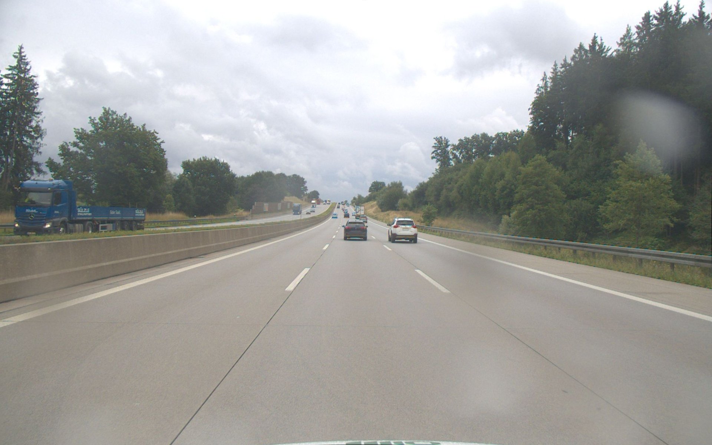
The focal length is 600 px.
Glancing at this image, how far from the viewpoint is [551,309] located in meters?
10.7

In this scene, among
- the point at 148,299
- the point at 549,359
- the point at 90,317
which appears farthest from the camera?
the point at 148,299

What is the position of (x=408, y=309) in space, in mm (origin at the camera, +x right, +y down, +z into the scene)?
(811, 1496, 10351)

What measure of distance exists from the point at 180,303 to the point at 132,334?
9.27 feet

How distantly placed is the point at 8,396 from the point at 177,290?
770cm

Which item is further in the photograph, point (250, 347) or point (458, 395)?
point (250, 347)

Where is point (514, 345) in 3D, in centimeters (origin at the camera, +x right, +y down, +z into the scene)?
(193, 151, 754)

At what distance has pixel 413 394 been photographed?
537cm

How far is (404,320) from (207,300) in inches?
162

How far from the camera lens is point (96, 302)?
10869mm

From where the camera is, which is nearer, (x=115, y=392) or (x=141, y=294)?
(x=115, y=392)

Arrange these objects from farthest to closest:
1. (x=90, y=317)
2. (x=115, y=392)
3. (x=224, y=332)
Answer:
(x=90, y=317) > (x=224, y=332) > (x=115, y=392)

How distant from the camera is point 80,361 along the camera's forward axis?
6454mm

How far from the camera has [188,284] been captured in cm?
1381

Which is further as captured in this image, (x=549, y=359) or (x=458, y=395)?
(x=549, y=359)

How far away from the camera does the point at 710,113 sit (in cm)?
7783

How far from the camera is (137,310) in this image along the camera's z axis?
994 cm

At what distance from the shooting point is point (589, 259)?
23.5m

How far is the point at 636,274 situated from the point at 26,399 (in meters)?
17.5

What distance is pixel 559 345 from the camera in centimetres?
763

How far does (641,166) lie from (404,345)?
5456cm

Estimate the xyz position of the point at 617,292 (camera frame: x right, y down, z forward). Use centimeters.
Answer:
(577, 159, 1352)

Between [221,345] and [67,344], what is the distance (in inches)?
72.1
